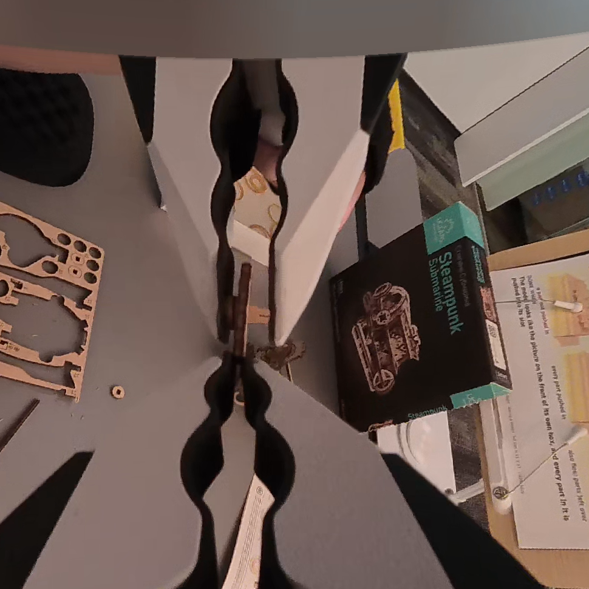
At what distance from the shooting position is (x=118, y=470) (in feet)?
0.272

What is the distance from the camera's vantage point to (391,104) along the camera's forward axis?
0.682 m

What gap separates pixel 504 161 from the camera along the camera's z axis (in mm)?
3468

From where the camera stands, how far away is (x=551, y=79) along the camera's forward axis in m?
3.474

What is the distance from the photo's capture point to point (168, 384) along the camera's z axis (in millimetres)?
392

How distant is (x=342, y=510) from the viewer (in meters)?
0.077

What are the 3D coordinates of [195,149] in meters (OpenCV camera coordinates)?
(-0.031, -0.040, 0.156)

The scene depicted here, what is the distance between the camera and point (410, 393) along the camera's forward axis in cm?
48.0

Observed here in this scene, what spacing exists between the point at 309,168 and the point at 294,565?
11.3cm

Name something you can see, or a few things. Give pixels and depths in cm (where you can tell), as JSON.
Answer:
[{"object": "black-and-teal box", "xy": [413, 321], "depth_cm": 50.7}, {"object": "tiny ring", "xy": [117, 391]}]

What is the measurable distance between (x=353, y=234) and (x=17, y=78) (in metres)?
0.435

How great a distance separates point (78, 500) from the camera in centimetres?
7.5

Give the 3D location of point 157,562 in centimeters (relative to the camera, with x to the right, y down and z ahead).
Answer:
(-2.0, 4.0, 6.4)

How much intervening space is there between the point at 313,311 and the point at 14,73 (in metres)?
0.350
